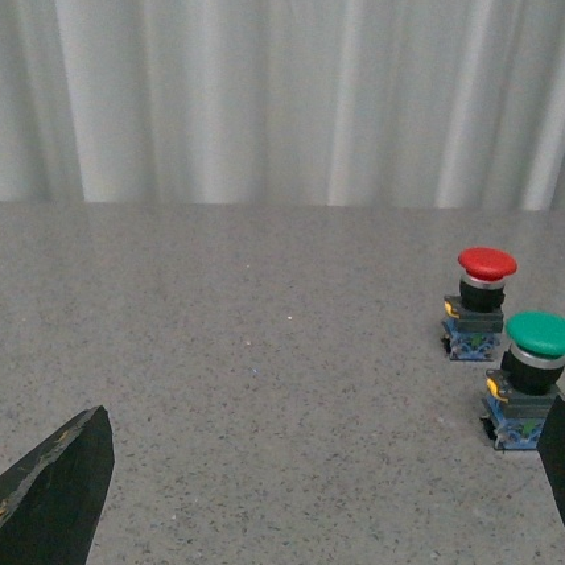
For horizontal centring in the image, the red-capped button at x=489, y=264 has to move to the left.
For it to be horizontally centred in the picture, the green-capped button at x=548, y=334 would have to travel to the left.
